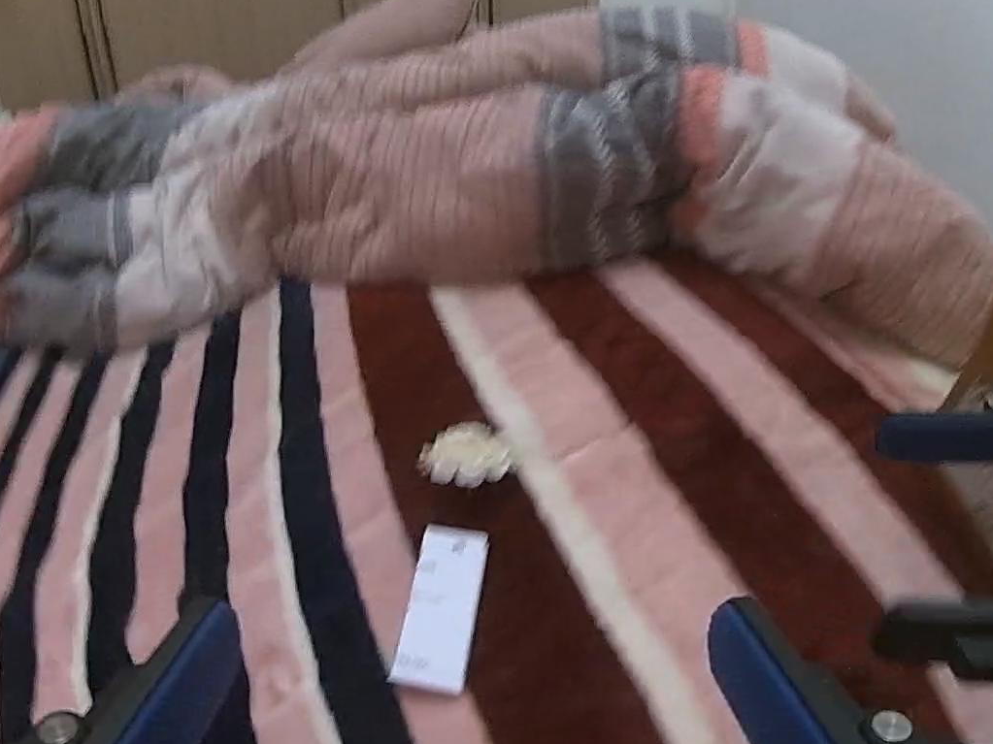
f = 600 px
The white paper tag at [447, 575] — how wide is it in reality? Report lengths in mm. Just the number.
34
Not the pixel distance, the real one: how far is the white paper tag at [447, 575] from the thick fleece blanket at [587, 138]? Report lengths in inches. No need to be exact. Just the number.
14
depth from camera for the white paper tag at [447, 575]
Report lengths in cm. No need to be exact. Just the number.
30
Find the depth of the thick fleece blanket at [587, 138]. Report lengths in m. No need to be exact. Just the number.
0.44
